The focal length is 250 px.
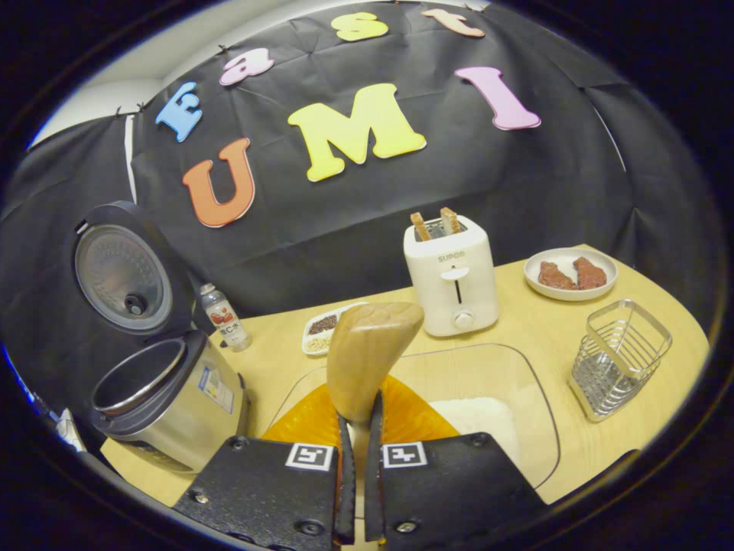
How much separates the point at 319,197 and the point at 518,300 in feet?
1.92

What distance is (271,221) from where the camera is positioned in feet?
2.25

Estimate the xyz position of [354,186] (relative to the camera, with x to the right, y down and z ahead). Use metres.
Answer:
(-0.032, -0.281, 0.638)

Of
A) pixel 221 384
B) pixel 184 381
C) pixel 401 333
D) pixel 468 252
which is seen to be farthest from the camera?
pixel 468 252

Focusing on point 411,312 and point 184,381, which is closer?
point 411,312

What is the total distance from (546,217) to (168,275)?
0.88 meters

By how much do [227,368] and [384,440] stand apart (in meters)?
0.30

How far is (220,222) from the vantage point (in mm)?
681

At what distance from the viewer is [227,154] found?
614 mm

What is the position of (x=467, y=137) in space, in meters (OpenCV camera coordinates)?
(0.281, -0.429, 0.532)

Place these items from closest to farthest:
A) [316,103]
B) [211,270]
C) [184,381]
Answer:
[184,381] → [316,103] → [211,270]

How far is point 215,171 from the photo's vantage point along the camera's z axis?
0.63 metres

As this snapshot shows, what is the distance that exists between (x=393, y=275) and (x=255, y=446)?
2.197 ft

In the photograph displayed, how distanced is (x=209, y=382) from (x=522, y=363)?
405 millimetres

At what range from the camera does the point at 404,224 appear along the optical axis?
656mm

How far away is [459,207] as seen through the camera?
613 mm

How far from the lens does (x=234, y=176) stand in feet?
2.09

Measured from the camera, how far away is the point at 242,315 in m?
0.77

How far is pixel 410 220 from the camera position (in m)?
0.65

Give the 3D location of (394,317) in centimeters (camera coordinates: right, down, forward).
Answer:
(1.0, 1.7, 8.8)

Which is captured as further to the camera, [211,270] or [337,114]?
[211,270]

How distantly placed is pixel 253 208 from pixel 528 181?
2.708ft
